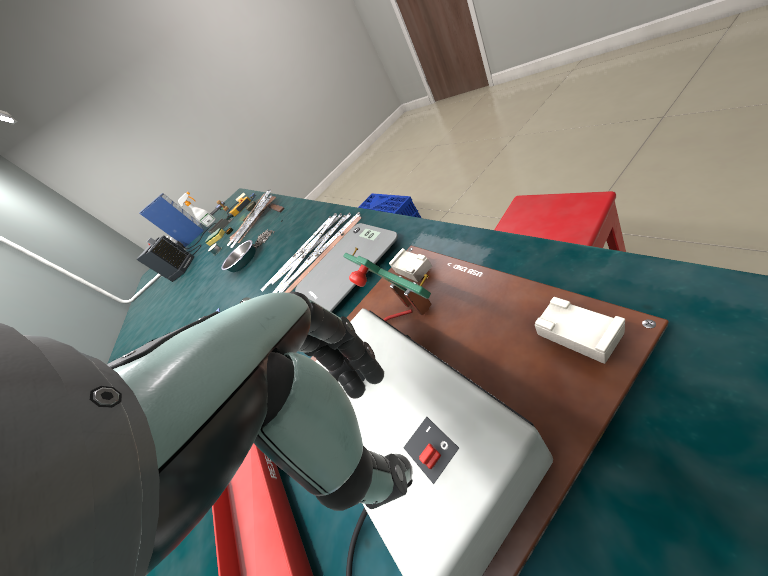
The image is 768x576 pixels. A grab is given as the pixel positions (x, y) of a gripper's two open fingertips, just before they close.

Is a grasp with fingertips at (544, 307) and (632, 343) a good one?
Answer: Yes

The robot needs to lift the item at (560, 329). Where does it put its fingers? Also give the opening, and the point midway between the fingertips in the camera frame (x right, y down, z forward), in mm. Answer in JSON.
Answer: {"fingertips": [[561, 355], [593, 308]], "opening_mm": 59, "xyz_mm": [186, 42, 264]}

